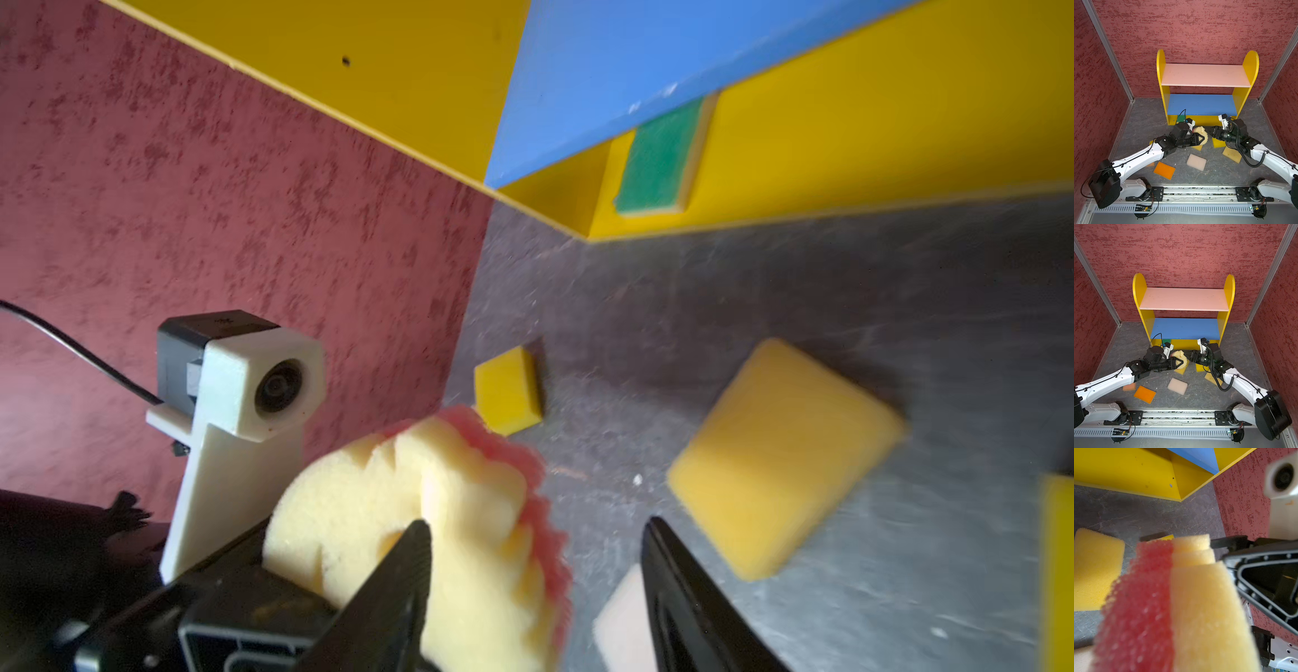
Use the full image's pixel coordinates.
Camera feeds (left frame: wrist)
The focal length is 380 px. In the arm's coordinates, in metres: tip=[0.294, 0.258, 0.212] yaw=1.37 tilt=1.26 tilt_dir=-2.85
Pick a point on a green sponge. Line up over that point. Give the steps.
Green sponge: pixel (659, 160)
Spot straight below the gripper: (845, 548)
Offset right in the image ≈ -0.020 m
Offset up in the image ≈ 0.273 m
Image right, in the arm's axes = (cos(yaw), sin(yaw)) = (cos(1.37), sin(1.37)) = (0.199, 0.980)
Image up, in the arm's axes = (-sin(yaw), cos(yaw)) = (-0.980, 0.199)
Move = offset right × image right + offset up × image up = -0.020 × (0.199, 0.980) + 0.273 × (-0.980, 0.199) = (-0.272, 0.035) m
New position = tip + move = (0.294, 0.258) + (-0.272, 0.035) = (0.022, 0.293) m
Distance to move = √((-0.272)² + 0.035²) = 0.274 m
Lined up to begin with (within 0.02 m)? 0.274 ≥ 0.02, so no
